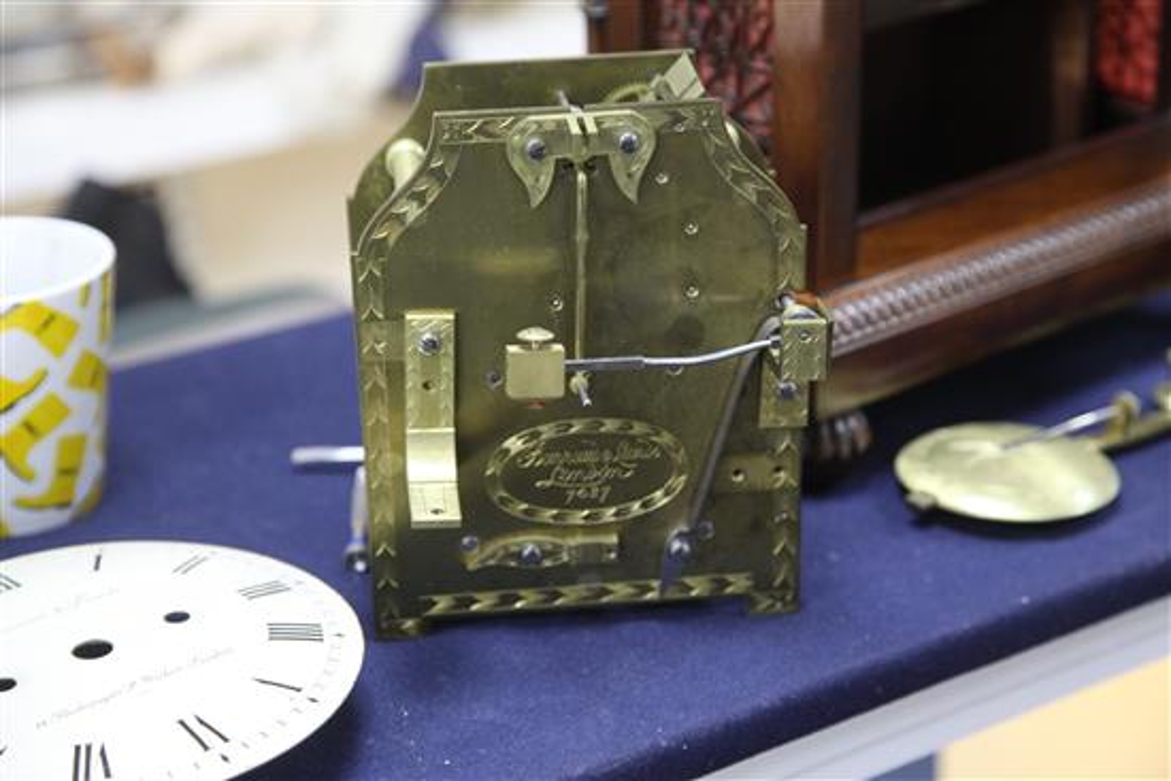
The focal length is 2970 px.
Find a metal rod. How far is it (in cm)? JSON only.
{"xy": [665, 360], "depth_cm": 100.3}
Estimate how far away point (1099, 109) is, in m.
1.301
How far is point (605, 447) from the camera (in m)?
1.021
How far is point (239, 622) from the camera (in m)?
0.992
